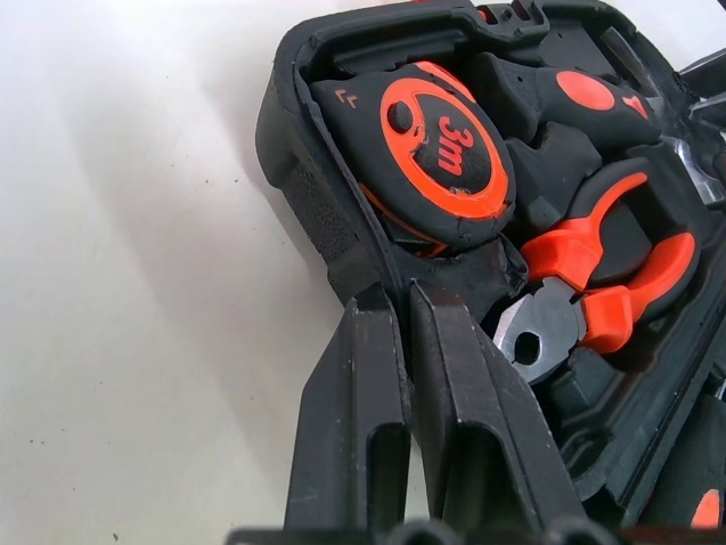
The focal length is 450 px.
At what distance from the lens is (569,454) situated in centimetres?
11.7

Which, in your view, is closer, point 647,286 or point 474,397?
point 474,397

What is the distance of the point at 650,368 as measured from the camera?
0.130 metres

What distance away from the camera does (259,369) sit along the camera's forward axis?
0.363 feet

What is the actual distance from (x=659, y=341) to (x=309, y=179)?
0.118 meters

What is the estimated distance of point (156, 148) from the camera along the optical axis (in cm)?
12.0

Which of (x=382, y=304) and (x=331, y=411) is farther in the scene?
(x=382, y=304)

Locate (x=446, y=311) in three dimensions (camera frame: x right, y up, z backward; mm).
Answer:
(15, -7, -82)

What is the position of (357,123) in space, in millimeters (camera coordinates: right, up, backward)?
(-1, 35, -107)

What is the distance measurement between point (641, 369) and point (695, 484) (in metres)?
0.032

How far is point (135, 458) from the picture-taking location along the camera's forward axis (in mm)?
95

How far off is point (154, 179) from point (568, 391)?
0.405 ft

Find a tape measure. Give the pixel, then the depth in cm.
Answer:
(448, 157), 11.9 cm

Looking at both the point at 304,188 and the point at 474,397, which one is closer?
the point at 474,397

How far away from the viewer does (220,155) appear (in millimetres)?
127

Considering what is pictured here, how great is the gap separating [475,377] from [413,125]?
2.85 inches

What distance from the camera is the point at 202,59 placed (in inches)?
5.42

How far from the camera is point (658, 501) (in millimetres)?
116
